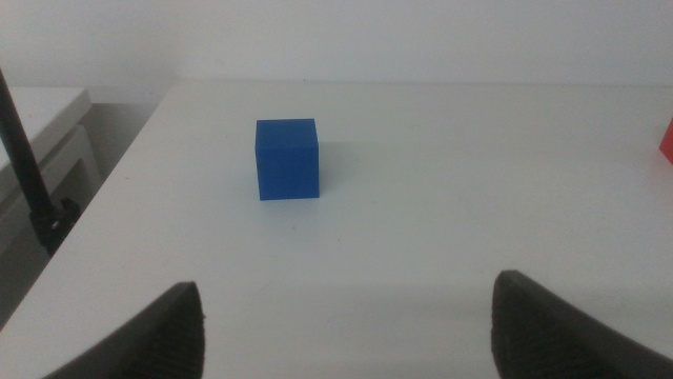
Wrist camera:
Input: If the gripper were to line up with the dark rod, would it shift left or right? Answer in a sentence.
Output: The dark rod lies to the gripper's left.
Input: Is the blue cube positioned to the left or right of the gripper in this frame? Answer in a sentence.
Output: In the photo, the blue cube is found to the left of the gripper.
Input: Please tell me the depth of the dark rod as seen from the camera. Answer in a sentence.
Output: From where the picture was taken, the dark rod is about 42.8 centimetres away.
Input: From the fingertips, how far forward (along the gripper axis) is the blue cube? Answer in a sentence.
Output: The axial distance from the jaws to the blue cube is 26.2 centimetres.
